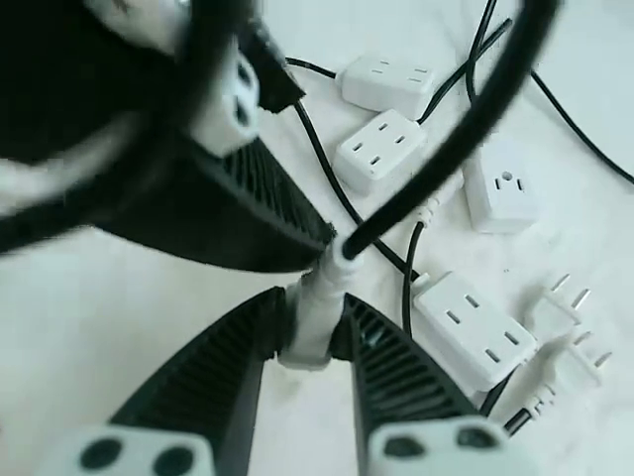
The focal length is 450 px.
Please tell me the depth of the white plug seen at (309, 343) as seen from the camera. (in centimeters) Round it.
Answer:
11 centimeters
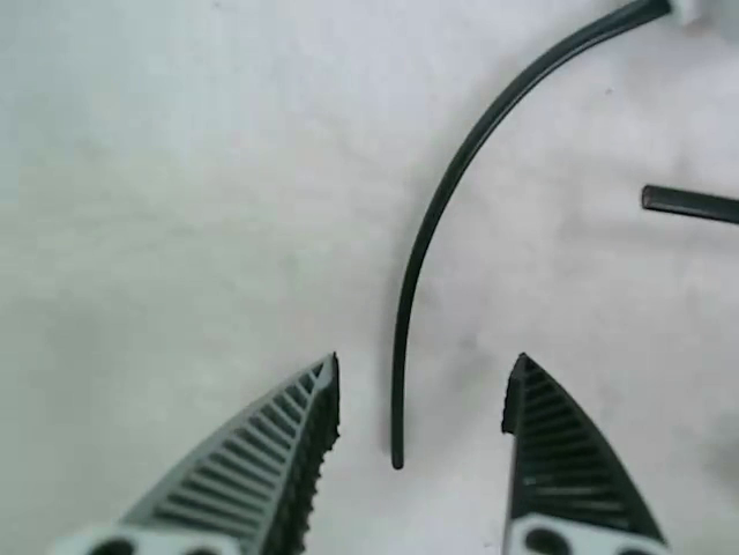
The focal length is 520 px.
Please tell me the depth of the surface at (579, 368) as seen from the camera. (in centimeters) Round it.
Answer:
13 centimeters
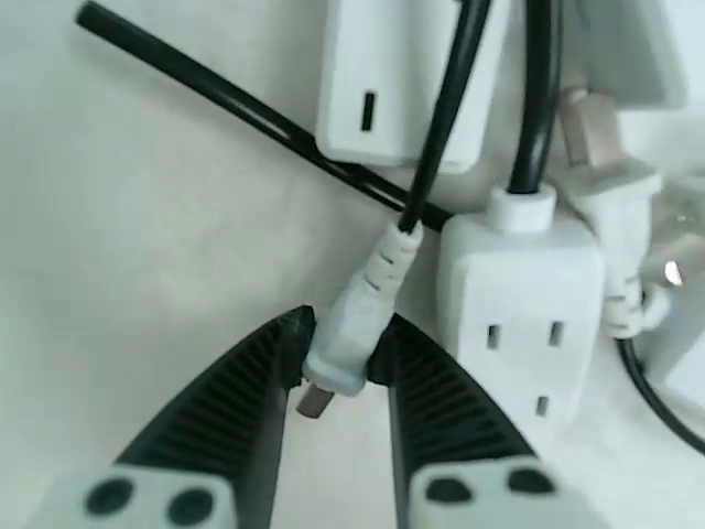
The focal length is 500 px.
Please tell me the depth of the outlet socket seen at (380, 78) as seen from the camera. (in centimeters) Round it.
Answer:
8 centimeters
